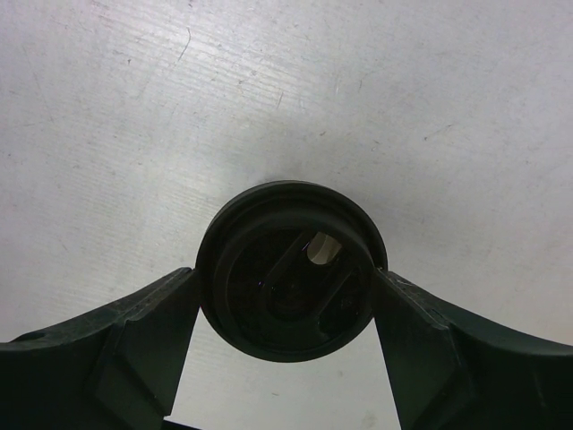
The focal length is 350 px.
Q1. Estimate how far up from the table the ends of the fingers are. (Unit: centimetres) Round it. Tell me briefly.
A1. The tips are 10 centimeters up.

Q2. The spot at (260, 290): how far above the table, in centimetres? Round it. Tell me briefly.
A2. Its height is 10 centimeters.

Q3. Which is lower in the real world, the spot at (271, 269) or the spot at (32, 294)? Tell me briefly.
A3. The spot at (32, 294) is lower.

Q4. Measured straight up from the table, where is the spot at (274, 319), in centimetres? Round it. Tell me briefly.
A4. It's 10 centimeters up.

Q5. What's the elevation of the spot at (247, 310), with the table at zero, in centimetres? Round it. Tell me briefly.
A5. Its height is 10 centimeters.

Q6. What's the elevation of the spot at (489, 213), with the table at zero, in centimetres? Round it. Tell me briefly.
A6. Its height is 0 centimeters.

